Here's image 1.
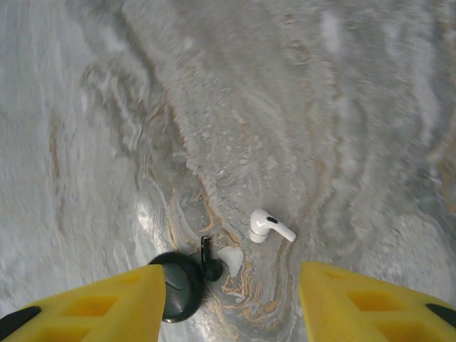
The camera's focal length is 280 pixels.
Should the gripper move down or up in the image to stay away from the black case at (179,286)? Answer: up
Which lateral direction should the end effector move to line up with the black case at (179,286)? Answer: left
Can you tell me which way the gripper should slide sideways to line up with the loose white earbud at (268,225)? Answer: right
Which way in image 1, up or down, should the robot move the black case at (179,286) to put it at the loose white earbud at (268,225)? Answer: up
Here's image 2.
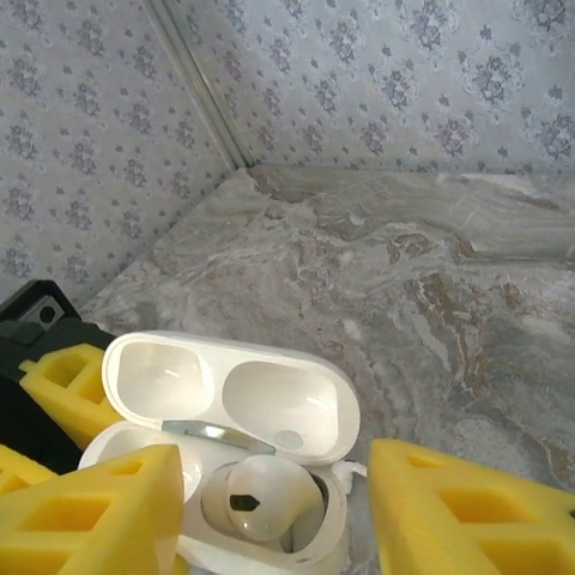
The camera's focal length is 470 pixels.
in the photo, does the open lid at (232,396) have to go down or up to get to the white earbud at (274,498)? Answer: down
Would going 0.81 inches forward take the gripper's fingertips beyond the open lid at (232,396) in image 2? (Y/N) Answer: Y
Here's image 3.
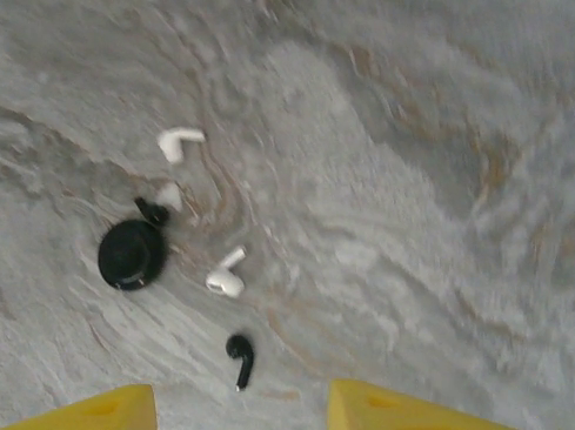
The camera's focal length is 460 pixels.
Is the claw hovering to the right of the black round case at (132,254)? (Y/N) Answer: Y
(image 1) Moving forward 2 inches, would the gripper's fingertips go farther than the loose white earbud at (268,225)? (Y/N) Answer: N
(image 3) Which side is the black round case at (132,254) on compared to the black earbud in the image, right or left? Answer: left
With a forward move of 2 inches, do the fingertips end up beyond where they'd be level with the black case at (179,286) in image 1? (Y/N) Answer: N
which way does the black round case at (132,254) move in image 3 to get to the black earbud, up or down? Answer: down
